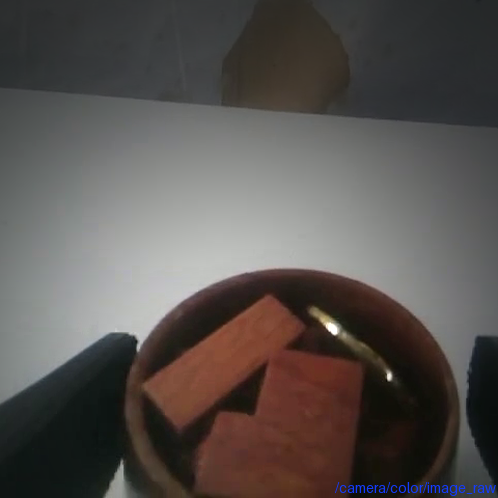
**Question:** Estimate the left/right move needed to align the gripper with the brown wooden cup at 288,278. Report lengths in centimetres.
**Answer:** left: 0.3 cm

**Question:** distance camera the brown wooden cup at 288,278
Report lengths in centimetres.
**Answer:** 12.4 cm

